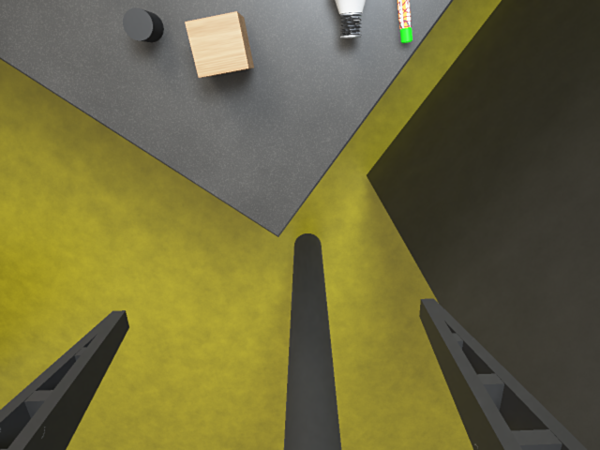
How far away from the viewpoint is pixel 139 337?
1533 millimetres

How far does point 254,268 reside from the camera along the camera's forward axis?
4.698ft

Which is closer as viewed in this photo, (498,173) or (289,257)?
(498,173)

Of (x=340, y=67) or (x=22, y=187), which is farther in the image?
(x=22, y=187)

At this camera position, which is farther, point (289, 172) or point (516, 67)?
point (516, 67)

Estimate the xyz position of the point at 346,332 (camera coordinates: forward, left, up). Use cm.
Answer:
(151.9, -16.7, -38.6)

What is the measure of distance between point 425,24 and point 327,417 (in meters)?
0.574

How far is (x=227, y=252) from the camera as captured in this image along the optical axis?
1.412m

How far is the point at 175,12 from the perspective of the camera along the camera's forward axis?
1.104 ft

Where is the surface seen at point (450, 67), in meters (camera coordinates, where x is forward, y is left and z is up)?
(1.197, -0.426, 0.447)

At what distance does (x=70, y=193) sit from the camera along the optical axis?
1.343m

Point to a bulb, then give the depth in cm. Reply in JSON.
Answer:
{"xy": [350, 17], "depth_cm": 31.8}

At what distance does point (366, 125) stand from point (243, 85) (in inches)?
37.59

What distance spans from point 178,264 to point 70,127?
1.757ft

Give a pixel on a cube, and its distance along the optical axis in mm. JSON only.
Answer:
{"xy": [219, 44], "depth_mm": 309}

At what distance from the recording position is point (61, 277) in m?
1.449

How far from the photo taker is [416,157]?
1.019 m

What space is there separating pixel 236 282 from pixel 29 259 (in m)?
0.701

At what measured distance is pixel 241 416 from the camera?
1.662 m

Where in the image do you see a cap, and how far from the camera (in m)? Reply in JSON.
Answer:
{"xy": [142, 25], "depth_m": 0.315}
